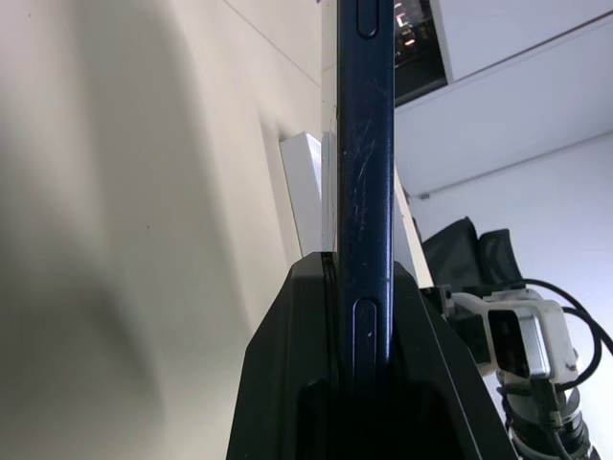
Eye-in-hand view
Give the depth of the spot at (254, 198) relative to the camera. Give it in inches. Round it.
around 9 in
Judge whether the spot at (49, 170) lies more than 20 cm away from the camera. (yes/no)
no
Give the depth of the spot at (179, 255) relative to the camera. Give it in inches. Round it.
around 6 in
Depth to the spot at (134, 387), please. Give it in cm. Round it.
around 11 cm
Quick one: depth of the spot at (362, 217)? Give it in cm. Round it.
around 6 cm
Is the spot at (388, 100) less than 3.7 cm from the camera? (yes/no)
no
